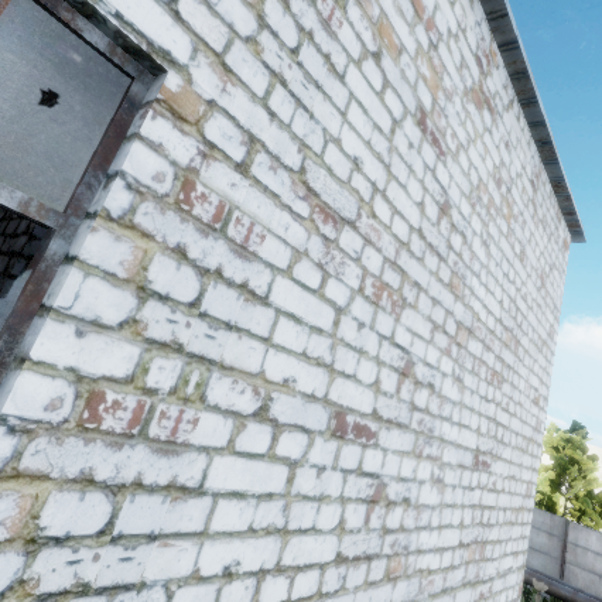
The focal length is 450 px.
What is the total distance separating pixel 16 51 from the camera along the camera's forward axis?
9.16 feet

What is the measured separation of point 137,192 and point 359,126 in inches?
88.0

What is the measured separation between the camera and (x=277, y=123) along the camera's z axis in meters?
3.17

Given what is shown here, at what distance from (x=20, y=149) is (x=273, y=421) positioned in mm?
6133

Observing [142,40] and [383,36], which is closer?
[142,40]

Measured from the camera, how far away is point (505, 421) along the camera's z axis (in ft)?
25.5

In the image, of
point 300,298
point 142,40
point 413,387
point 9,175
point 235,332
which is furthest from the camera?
point 9,175

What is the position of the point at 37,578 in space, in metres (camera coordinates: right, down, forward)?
(-1.25, 1.31, 2.37)

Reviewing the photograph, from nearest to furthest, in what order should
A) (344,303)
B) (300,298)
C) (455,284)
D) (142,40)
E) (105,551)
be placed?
(142,40) → (105,551) → (300,298) → (344,303) → (455,284)

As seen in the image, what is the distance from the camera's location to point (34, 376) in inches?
87.7

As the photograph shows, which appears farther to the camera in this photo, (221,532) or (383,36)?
(383,36)

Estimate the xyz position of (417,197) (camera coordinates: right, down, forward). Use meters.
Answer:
(1.28, -1.15, 4.81)

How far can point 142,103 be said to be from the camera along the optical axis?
257 centimetres

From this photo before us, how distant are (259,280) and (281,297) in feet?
0.88

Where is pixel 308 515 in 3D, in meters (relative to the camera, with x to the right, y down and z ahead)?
(0.08, 1.74, 3.91)

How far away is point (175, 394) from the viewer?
282cm

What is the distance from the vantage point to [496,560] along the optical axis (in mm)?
7929

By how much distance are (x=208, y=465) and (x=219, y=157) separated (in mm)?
1979

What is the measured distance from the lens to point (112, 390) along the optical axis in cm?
252

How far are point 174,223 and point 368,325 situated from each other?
225 centimetres

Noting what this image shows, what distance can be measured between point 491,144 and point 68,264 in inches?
237

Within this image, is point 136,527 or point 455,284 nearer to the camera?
point 136,527

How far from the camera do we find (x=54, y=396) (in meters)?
2.31
